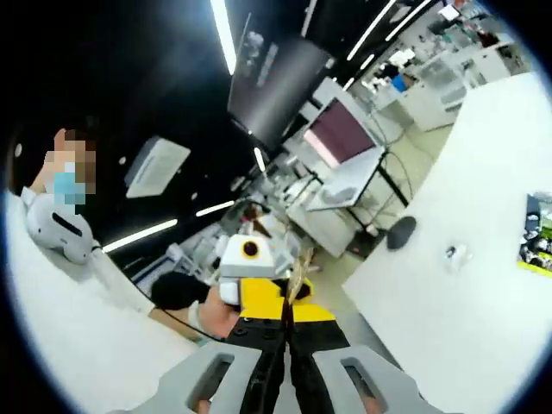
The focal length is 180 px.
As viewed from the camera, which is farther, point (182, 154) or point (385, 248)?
point (182, 154)

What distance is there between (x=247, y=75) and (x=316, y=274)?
6.588ft

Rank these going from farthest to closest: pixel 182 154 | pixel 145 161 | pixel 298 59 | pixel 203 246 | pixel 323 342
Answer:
1. pixel 203 246
2. pixel 182 154
3. pixel 145 161
4. pixel 298 59
5. pixel 323 342

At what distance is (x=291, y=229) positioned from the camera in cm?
221.0

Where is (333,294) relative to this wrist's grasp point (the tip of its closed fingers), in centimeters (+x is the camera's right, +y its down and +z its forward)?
(40.6, 66.6, 140.9)

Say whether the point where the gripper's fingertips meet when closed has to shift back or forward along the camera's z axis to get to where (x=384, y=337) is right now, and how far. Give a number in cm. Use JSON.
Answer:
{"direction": "forward", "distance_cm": 10.7}

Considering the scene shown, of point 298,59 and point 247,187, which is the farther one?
point 247,187

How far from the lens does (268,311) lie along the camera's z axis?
0.290 feet

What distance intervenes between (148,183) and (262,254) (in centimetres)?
265.4

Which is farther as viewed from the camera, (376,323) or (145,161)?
(145,161)

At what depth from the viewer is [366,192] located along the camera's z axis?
1.892 metres

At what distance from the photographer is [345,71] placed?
386.0 cm

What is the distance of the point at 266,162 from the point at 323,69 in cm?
494.7

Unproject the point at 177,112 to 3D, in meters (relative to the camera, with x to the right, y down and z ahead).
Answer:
(-1.471, -1.377, 1.812)

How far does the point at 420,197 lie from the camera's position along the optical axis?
41.9 cm

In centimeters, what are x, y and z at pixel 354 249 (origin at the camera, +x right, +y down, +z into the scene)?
(65.9, 33.6, 172.2)

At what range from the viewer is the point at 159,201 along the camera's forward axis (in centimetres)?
302.5

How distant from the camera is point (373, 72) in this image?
3554 millimetres

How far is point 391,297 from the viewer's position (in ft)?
0.963

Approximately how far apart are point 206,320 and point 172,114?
8.370 feet

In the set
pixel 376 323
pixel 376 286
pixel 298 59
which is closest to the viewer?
pixel 376 323

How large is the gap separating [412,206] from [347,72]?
560.4 cm

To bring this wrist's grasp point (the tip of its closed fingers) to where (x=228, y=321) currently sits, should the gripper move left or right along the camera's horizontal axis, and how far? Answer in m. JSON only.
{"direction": "left", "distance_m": 0.099}

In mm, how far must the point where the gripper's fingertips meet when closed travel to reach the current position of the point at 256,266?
127

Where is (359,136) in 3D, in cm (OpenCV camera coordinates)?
(24.8, -27.6, 56.0)

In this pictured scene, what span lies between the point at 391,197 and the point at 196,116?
2.865 meters

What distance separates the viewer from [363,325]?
30.8cm
